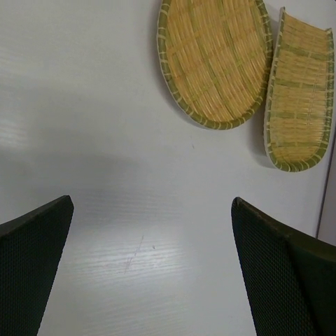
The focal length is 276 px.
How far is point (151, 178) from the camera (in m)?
0.299
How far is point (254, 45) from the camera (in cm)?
33.8
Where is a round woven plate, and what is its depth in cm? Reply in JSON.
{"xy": [215, 59], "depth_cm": 31.6}
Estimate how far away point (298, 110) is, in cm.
42.4
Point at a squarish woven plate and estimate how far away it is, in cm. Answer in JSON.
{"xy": [297, 94], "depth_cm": 41.7}
